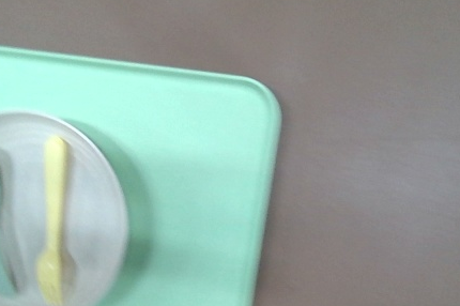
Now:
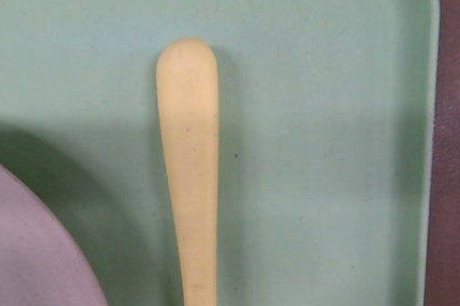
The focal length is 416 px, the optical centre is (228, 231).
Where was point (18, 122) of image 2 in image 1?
[109, 129]
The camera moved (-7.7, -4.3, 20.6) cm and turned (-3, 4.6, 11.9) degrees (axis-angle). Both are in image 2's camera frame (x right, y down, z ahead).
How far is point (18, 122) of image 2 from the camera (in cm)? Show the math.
Same point in image 1: (109, 129)
Lens distortion: small
With the camera's turn undone = (109, 129) rotated by (3, -4.6, -11.9) degrees = (49, 134)
Shift in x = 49 − 18 = 31 px
Pixels from centre = 49 − 228 = -179 px
Depth = (focal length × move right − pixels from centre × move ahead) / shift = (416 × (-7.7) − (-179) × 20.6) / 31 = (-3203.2 − (-3687.4)) / 31 = 484.2 / 31 = 15.6 cm
